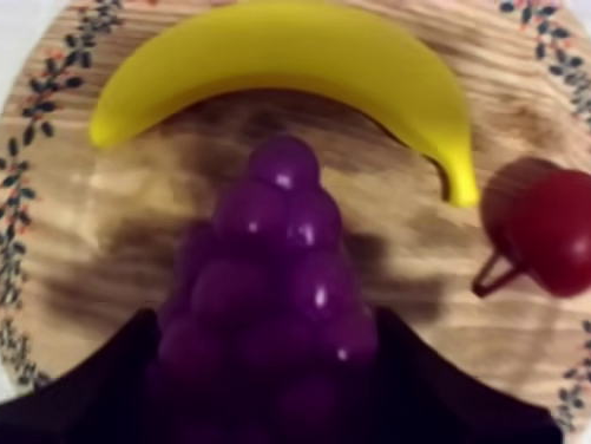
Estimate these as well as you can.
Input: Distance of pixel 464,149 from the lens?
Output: Roughly 152 mm
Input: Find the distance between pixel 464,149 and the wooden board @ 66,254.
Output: Roughly 160 mm
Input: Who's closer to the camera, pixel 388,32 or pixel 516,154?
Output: Pixel 388,32
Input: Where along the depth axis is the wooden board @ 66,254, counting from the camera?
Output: Roughly 173 mm
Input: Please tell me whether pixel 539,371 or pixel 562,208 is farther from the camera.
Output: Pixel 539,371
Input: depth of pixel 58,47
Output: Roughly 160 mm
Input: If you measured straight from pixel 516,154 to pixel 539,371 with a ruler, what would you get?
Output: Roughly 95 mm
